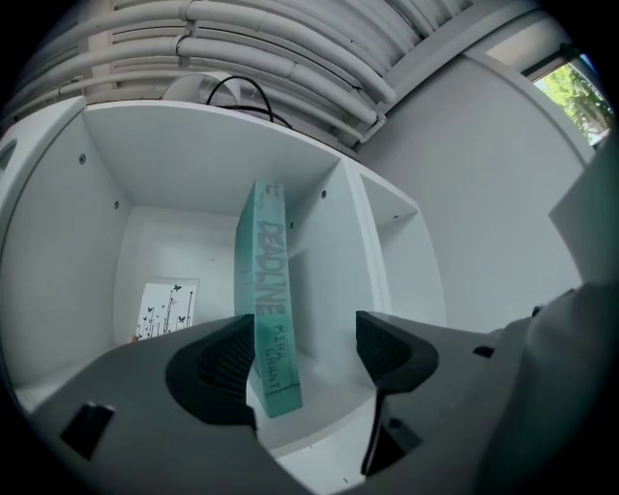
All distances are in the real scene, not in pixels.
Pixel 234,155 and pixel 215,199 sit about 11.3 cm from each other.
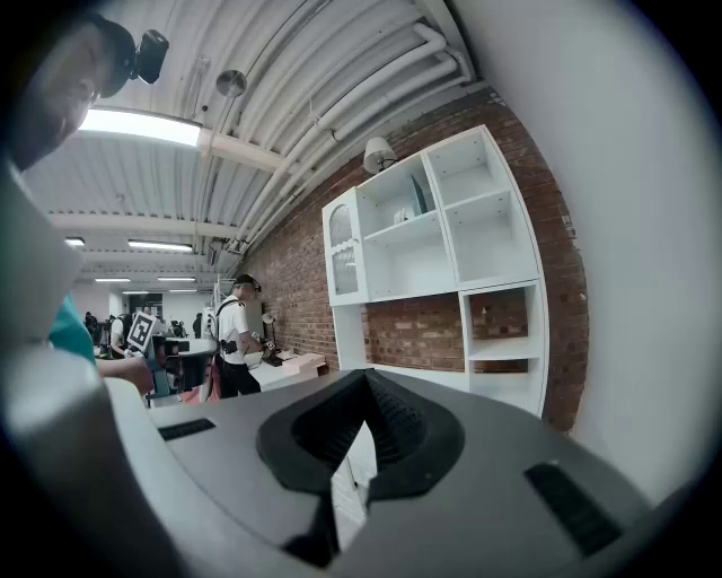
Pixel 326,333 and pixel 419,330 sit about 91.1 cm from each other.
